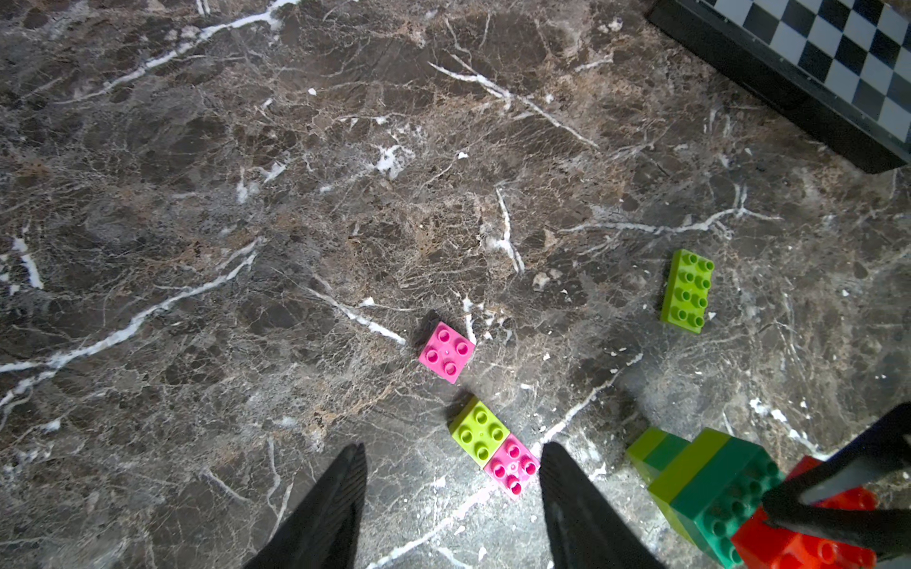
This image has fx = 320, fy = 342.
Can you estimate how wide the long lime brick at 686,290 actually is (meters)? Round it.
Roughly 0.04 meters.

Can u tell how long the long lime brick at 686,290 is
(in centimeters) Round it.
That's around 6 centimeters.

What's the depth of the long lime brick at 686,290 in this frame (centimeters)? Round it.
28 centimeters.

